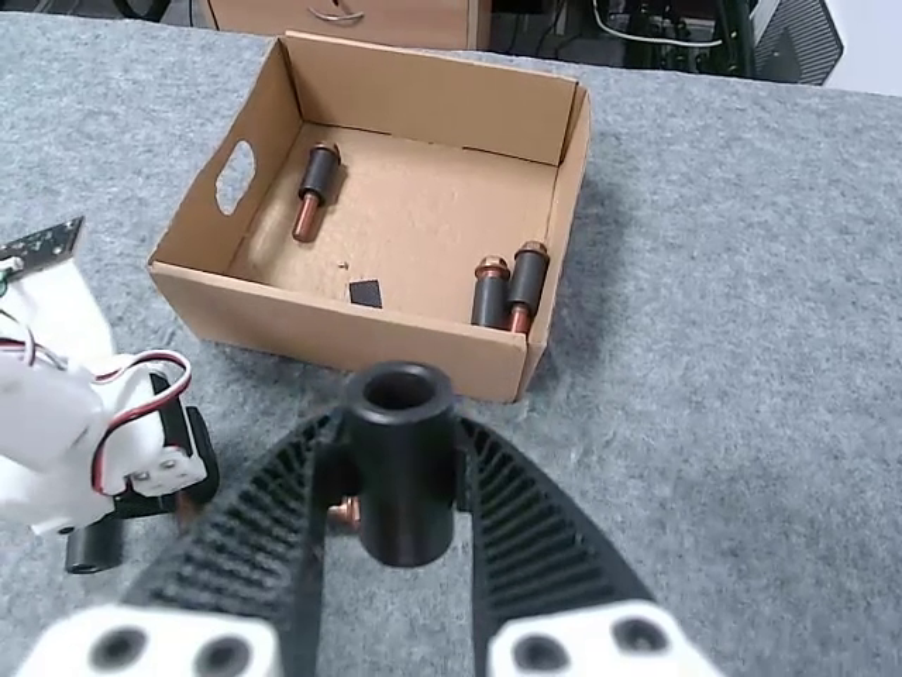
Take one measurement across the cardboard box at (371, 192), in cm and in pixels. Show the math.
Actual span: about 19.1 cm
Endpoints: (333, 368), (403, 49)
Span in the image = sqrt((403 - 333)^2 + (368 - 49)^2) = 327 px
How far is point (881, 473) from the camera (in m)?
0.31
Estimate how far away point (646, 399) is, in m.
0.34
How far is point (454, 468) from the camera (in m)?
0.12
